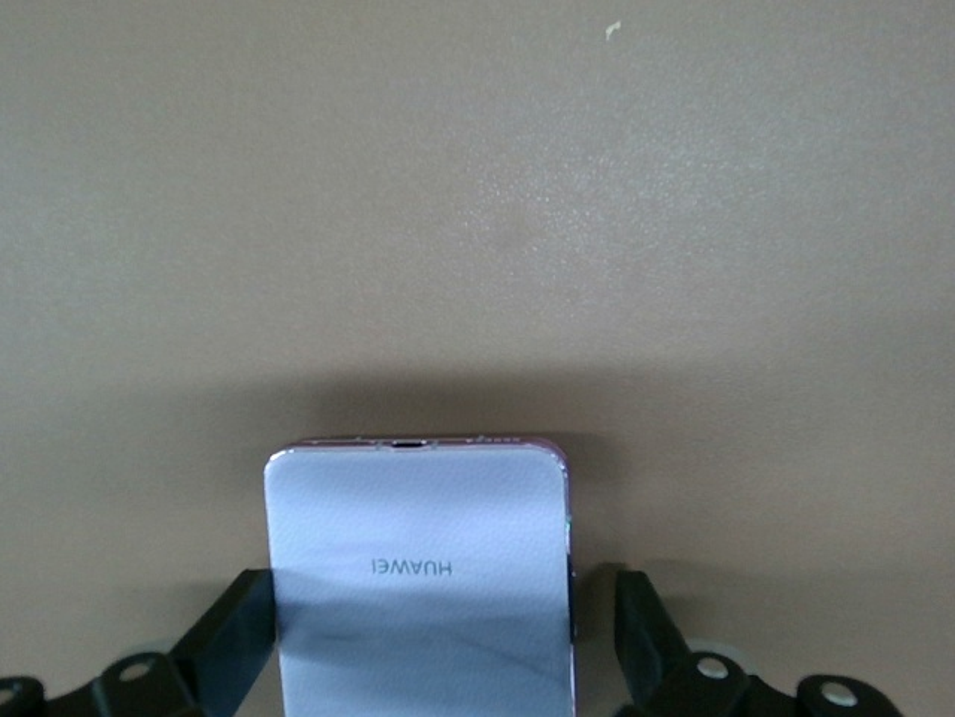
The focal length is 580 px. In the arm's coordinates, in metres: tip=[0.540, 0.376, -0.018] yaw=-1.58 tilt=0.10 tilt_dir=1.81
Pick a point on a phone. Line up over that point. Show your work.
Phone: at (420, 551)
Spot straight below the gripper: (445, 583)
Error right in the picture ≈ 0.000 m
Error up in the picture ≈ 0.023 m
Picture right, in the arm's axes = (cos(yaw), sin(yaw)) = (cos(-1.58), sin(-1.58)) = (-0.009, -1.000)
Picture up, in the arm's axes = (-sin(yaw), cos(yaw)) = (1.000, -0.009)
Move = error right × picture right + error up × picture up = 0.000 × (-0.009, -1.000) + 0.023 × (1.000, -0.009) = (0.023, 0.000) m
Goal = tip + move = (0.540, 0.376) + (0.023, 0.000) = (0.563, 0.376) m
Distance to move = √(0.023² + 0.000²) = 0.023 m
Lined up before moving (within 0.02 m)? 0.023 ≥ 0.02, so no
